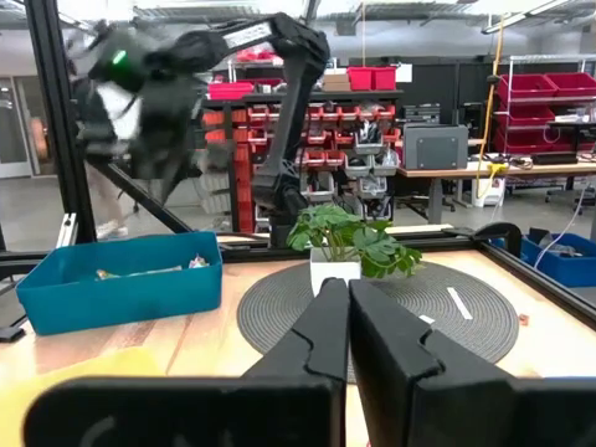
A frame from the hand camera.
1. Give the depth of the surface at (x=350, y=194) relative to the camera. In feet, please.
8.1 feet
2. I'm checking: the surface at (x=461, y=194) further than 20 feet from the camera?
no
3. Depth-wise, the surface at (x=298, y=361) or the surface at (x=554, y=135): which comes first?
the surface at (x=298, y=361)
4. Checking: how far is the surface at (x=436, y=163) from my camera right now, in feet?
7.6 feet
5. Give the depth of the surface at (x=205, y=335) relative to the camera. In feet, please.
1.6 feet
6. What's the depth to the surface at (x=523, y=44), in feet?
14.8 feet
